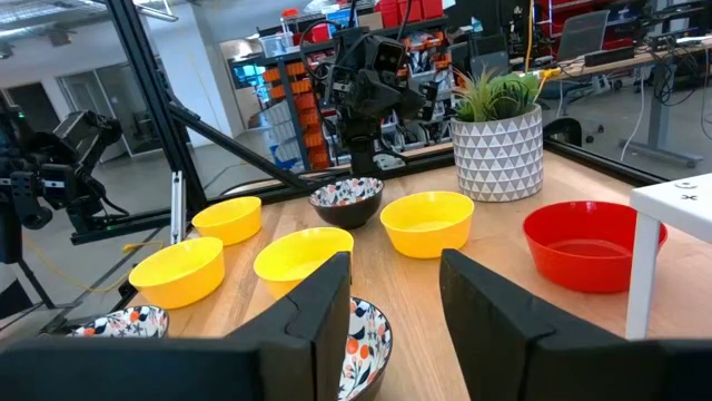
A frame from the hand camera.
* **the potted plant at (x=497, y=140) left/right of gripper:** right
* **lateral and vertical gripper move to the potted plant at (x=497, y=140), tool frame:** right: 18.4 cm, down: 4.0 cm
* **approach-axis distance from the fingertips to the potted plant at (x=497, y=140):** 40.6 cm
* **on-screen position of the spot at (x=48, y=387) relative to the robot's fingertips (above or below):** below
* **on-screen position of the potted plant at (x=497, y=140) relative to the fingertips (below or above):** above
